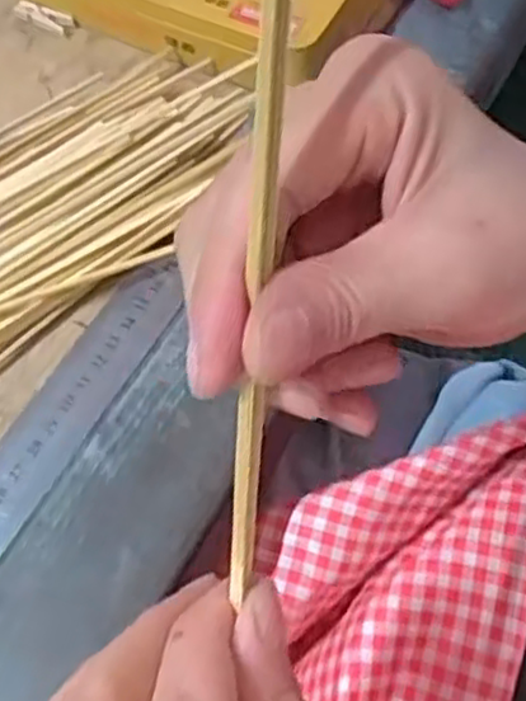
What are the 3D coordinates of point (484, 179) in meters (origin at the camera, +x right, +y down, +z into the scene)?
(0.049, -0.039, 0.181)

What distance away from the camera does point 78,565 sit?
298 millimetres

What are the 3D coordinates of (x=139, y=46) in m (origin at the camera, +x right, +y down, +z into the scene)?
(-0.063, -0.155, 0.399)

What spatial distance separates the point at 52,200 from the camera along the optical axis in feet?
1.126

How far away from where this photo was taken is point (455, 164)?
0.178m

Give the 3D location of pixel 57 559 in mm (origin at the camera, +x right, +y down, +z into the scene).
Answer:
(-71, 69, 300)

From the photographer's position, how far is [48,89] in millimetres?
396

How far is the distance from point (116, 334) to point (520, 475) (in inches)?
6.84

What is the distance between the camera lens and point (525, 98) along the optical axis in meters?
1.183

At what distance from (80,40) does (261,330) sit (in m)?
0.312

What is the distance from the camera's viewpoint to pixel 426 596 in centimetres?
33.5

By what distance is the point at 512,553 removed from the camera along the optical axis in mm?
334

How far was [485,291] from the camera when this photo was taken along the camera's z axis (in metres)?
0.179

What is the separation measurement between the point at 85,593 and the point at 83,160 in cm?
17.3

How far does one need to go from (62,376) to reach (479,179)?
7.97 inches

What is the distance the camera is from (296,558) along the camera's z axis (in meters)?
0.342

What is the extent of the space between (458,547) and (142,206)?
0.185 metres
